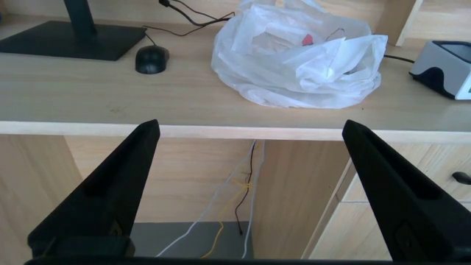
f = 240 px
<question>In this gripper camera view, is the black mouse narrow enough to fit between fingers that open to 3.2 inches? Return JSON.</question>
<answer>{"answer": true}</answer>
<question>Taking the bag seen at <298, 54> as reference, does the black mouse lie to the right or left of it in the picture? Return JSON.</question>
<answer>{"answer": "left"}</answer>
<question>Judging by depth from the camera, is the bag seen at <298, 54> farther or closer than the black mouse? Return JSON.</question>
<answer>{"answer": "closer"}</answer>
